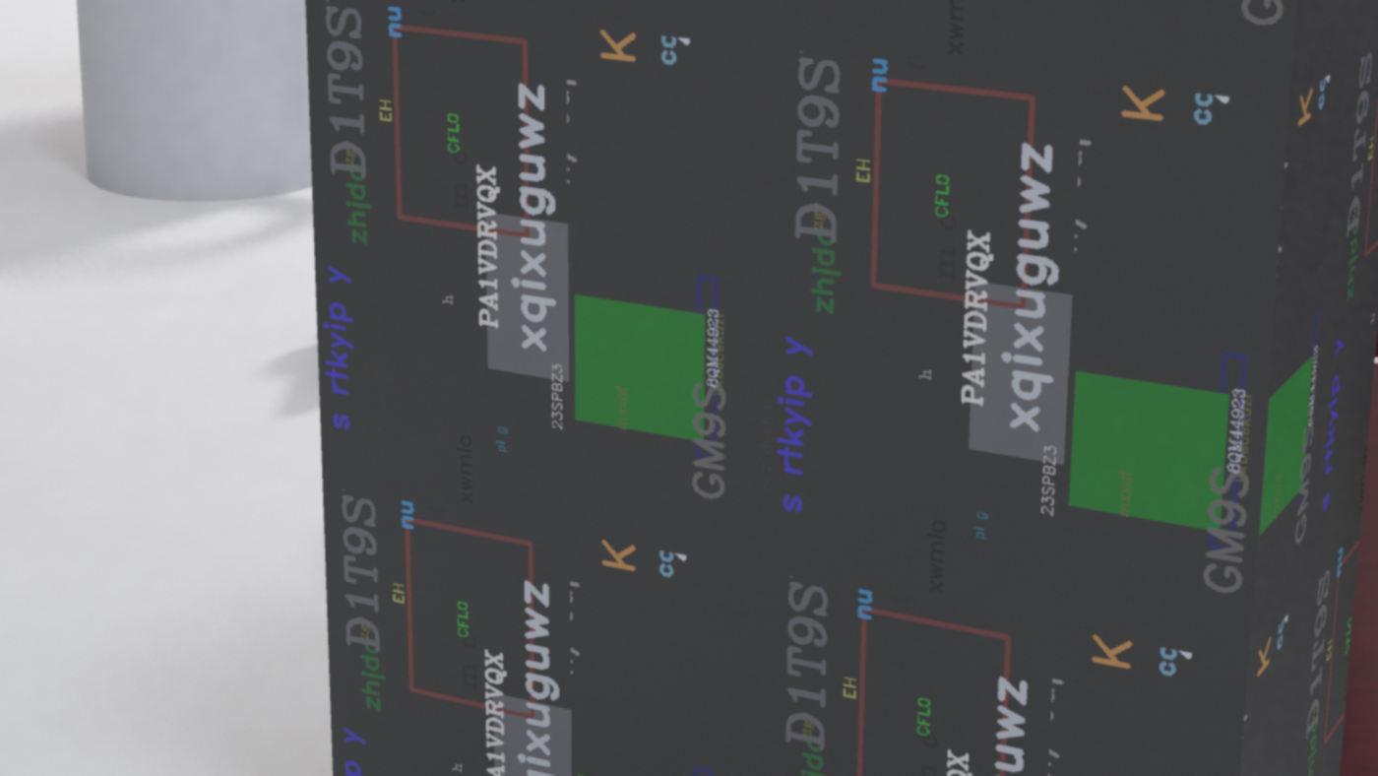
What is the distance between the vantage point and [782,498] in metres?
0.433

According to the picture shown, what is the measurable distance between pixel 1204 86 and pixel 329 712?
24.1 centimetres

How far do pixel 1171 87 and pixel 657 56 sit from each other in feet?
0.255

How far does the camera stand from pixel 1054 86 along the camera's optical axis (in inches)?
15.54

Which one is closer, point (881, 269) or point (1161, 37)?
point (1161, 37)

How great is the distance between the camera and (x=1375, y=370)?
0.461 meters

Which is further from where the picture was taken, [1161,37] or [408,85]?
[408,85]

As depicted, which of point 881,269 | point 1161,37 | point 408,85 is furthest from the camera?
point 408,85

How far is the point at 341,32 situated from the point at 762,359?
0.084 m

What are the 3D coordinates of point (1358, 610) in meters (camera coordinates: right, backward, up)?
(0.111, -0.480, -0.037)

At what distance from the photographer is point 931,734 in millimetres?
432

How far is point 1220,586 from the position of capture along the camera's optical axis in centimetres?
40.4

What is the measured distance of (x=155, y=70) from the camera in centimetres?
90.8

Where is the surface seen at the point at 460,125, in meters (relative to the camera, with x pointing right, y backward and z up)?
(-0.035, -0.440, 0.040)

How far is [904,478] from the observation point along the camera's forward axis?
0.422 metres

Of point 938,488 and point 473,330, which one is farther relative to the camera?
point 473,330

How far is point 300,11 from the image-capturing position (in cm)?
91.8

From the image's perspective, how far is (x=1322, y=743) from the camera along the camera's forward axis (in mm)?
457

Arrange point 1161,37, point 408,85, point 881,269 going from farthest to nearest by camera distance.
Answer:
point 408,85 → point 881,269 → point 1161,37

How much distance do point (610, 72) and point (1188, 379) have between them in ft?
0.316

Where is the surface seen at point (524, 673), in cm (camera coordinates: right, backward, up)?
(-2.6, -46.4, -4.6)

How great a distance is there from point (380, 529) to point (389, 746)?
3.9 cm

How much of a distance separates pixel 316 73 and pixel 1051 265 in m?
0.123
